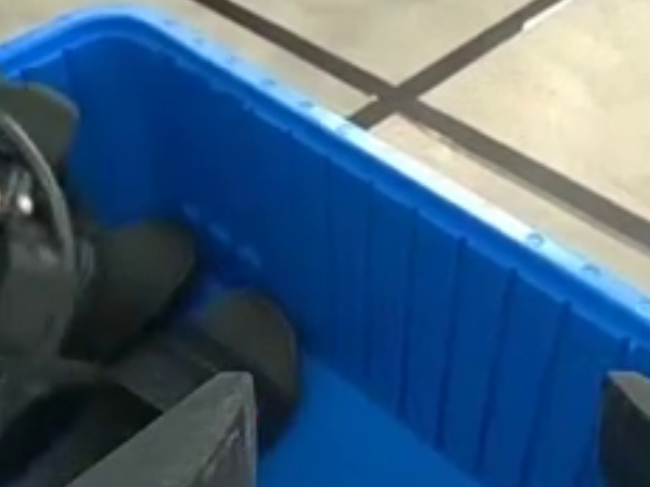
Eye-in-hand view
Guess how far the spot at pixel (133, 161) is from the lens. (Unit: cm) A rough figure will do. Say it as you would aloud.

Sixty-five centimetres.

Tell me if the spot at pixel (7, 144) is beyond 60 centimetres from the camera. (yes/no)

No.

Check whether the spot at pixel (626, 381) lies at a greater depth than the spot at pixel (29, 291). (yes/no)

No.

